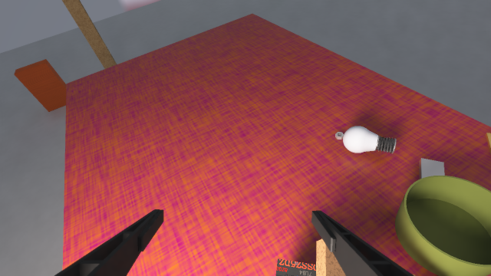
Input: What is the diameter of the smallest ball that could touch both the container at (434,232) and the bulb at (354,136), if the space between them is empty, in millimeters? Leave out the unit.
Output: 71
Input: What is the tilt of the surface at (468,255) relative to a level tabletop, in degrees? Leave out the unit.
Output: 0
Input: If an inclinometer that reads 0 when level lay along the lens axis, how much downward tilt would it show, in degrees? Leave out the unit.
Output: 44
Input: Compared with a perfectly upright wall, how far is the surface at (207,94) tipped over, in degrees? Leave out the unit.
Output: 90
